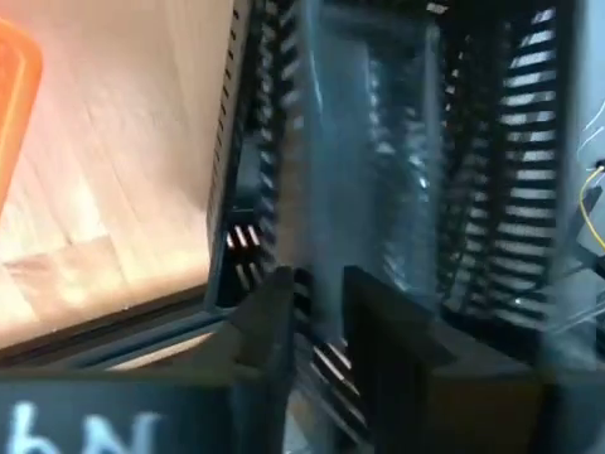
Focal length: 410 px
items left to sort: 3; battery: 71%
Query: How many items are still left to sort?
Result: There are 3 items left to sort.
Query: Depth-wise, which is further back, the spot at pixel (98,244) or the spot at pixel (177,48)? Answer in a sentence.
Result: In this photo, of the spot at pixel (98,244) and the spot at pixel (177,48), the more distant one is the spot at pixel (98,244).
Query: What's the camera's distance to the point near (424,189)? (in mm) Answer in a sentence.
Result: In camera coordinates, the point near (424,189) has a depth of 166 millimetres.
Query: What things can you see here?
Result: There's a black slatted container, a light wooden surface, part of an orange object, a yellow wire and dark gripper fingers.
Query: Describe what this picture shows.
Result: A blurry close view past dark gripper fingers shows a black slatted container with something clear or pale in front of it, beside a light wooden surface.
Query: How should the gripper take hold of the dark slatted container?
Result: Grip it gently by its rim, so the thin slats don't bend.
